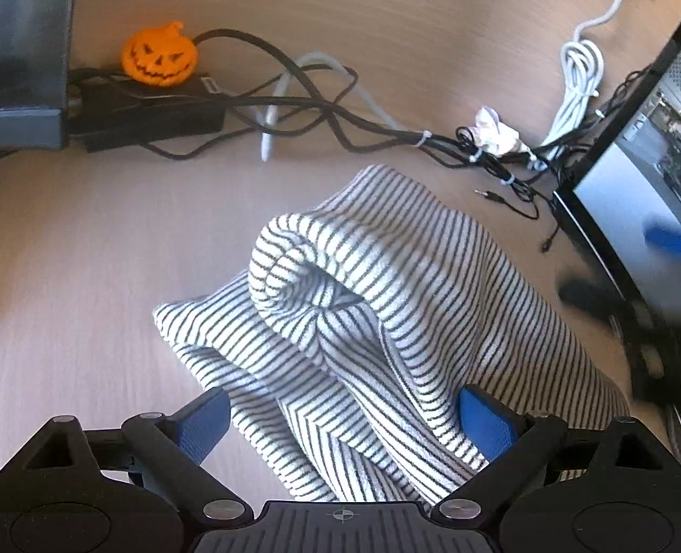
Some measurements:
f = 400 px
Does pixel (618,252) appear deeper in the image than pixel (294,441)? -> yes
Say whether pixel (494,494) sits closer to the lens than pixel (574,20) does. -> yes
Would you say pixel (525,24) lies more than 20 centimeters from where the camera is? -> yes
